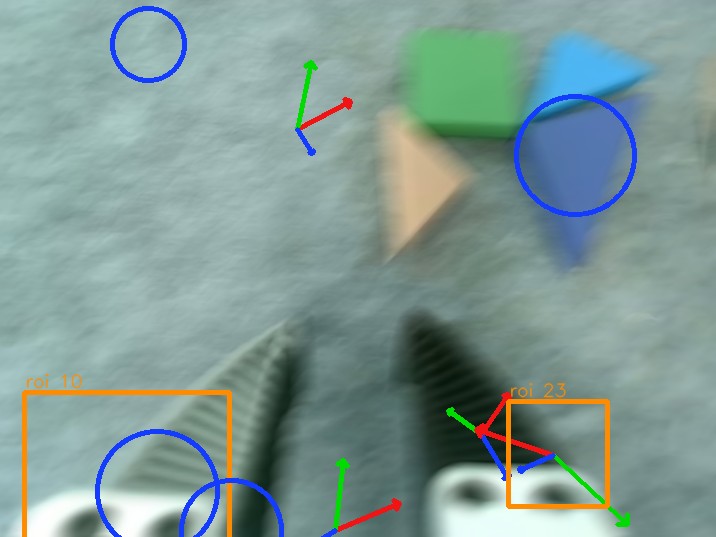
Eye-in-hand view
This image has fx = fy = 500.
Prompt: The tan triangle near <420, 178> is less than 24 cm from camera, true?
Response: Yes.

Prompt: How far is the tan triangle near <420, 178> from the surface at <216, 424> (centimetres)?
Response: Around 9.4 cm.

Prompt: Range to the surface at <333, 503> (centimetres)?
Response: Around 13.9 cm.

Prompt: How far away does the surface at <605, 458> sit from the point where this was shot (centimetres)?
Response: Around 15.0 cm.

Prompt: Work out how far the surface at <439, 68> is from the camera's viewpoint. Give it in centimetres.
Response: Around 16.2 cm.

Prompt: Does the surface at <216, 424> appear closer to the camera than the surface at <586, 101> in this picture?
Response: Yes.

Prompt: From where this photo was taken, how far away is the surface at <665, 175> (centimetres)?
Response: Around 17.4 cm.

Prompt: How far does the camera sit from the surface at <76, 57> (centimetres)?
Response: Around 16.1 cm.

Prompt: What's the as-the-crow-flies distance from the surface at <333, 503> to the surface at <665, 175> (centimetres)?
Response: Around 15.2 cm.

